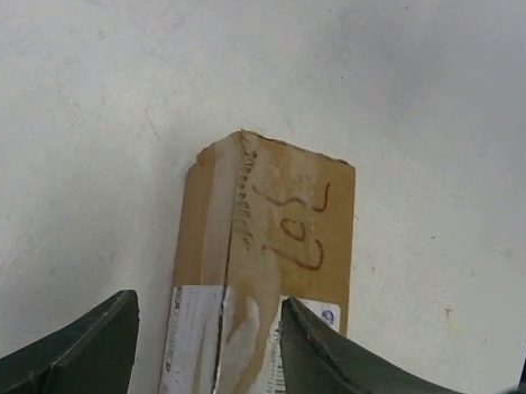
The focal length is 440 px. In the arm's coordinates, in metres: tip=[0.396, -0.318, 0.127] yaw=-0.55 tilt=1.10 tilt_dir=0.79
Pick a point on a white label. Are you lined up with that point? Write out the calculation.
White label: at (193, 327)
Where the gripper would land, going straight down: (134, 312)
Offset right in the image ≈ 0.018 m
Offset up in the image ≈ -0.008 m
Image right, in the arm's axes = (cos(yaw), sin(yaw)) = (cos(-0.55), sin(-0.55)) = (0.853, -0.523)
Image up, in the arm's axes = (-sin(yaw), cos(yaw)) = (0.523, 0.853)
Move = offset right × image right + offset up × image up = 0.018 × (0.853, -0.523) + (-0.008) × (0.523, 0.853) = (0.011, -0.016) m
Target = tip + move = (0.396, -0.318) + (0.011, -0.016) = (0.407, -0.334) m
Length of the move = √(0.011² + (-0.016)²) = 0.019 m
Lined up (within 0.02 m)? 0.019 < 0.02, so yes
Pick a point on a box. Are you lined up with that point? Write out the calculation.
Box: at (267, 221)
Where the gripper would land, going straight down: (134, 312)
Offset right in the image ≈ 0.045 m
Offset up in the image ≈ 0.042 m
Image right, in the arm's axes = (cos(yaw), sin(yaw)) = (cos(-0.55), sin(-0.55)) = (0.853, -0.523)
Image up, in the arm's axes = (-sin(yaw), cos(yaw)) = (0.523, 0.853)
Move = offset right × image right + offset up × image up = 0.045 × (0.853, -0.523) + 0.042 × (0.523, 0.853) = (0.060, 0.012) m
Target = tip + move = (0.396, -0.318) + (0.060, 0.012) = (0.456, -0.306) m
Length of the move = √(0.060² + 0.012²) = 0.061 m
Lined up (within 0.02 m)? 0.061 ≥ 0.02, so no
